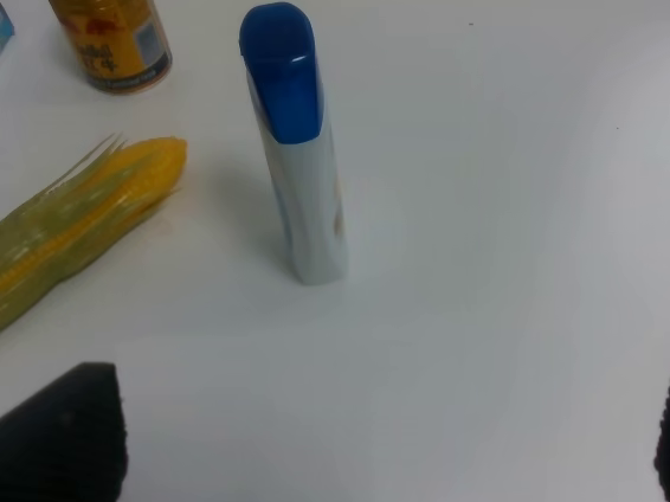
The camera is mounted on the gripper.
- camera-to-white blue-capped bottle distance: 327 mm
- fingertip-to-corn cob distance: 351 mm
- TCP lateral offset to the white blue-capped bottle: 41 mm left
